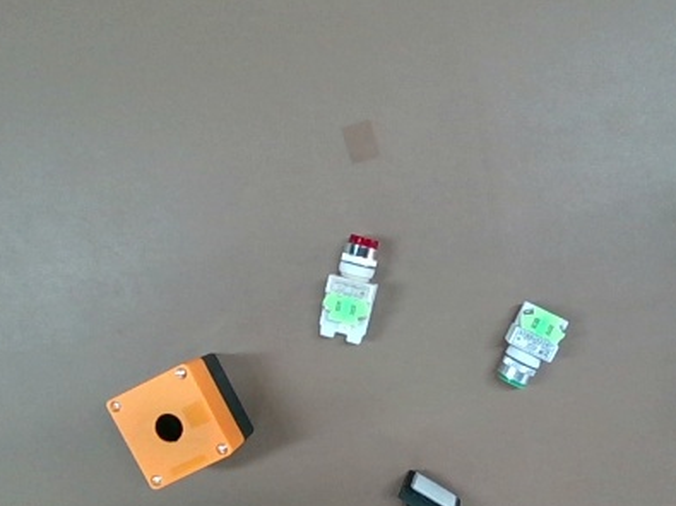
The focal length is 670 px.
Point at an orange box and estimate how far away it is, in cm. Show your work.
Location: (183, 419)
Edge pixels: (129, 448), (234, 395)
Size in the image = √((234 - 129)² + (448 - 395)²) = 118 px
Physical size ≈ 8.8 cm
Distance from the camera = focal length × physical size / size in the image = 670 × 8.8 / 118 = 50.0 cm
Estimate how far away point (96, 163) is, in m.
0.533
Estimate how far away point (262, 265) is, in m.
0.539
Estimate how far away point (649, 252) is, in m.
0.525
